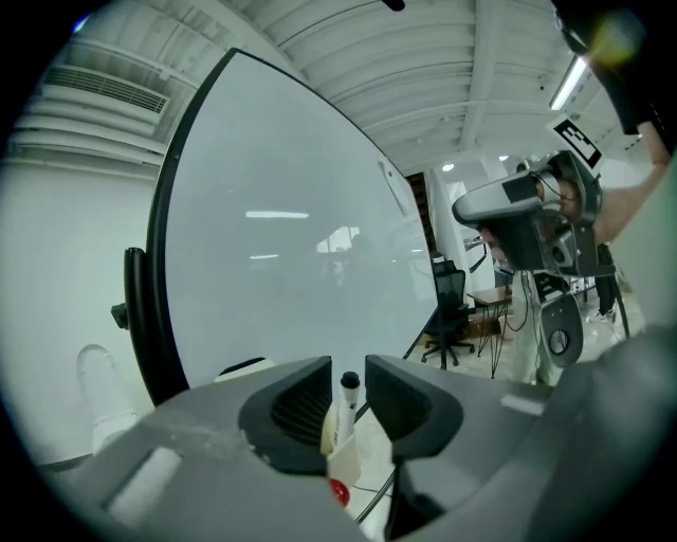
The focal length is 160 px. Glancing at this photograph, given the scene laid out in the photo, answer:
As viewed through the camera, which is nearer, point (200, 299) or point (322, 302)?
point (200, 299)

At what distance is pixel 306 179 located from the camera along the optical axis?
31.4 centimetres

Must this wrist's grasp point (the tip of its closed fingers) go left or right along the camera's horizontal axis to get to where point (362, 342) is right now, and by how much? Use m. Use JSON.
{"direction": "right", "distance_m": 0.036}

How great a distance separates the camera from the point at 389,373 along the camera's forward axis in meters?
0.074

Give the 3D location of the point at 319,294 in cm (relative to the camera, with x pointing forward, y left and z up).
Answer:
(27.6, 3.8, -3.7)

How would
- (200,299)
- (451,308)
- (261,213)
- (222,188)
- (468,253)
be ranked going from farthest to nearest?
1. (468,253)
2. (451,308)
3. (261,213)
4. (222,188)
5. (200,299)

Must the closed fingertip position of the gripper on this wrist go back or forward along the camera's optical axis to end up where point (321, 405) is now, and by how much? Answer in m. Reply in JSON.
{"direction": "back", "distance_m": 0.028}

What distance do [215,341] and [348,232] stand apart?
0.339 m

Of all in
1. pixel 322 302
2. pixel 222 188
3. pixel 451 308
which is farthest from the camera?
pixel 451 308

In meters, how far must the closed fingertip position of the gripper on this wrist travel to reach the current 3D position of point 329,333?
0.170

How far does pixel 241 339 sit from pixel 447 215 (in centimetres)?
308.7

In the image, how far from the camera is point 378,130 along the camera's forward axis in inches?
59.17

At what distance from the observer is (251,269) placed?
0.631 ft

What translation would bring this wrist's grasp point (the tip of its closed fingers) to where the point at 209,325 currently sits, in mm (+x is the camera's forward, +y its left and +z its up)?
(28, 150, -3)

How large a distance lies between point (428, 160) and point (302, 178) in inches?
106.10

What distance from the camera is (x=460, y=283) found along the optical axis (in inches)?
71.46

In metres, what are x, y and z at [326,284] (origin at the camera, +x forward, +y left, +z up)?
(0.293, 0.029, -0.020)

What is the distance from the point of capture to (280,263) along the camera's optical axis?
231 millimetres

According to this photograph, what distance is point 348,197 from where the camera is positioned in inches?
16.63

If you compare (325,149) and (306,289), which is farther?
(325,149)

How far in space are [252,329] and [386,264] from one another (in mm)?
416

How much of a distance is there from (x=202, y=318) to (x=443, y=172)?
3.702 metres

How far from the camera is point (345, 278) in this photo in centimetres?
33.9

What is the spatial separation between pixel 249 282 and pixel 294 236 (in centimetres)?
11.2

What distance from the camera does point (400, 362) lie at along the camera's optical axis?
0.274 ft

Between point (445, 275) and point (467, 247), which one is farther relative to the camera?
point (467, 247)

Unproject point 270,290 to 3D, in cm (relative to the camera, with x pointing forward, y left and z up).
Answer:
(20.7, 9.8, -2.3)
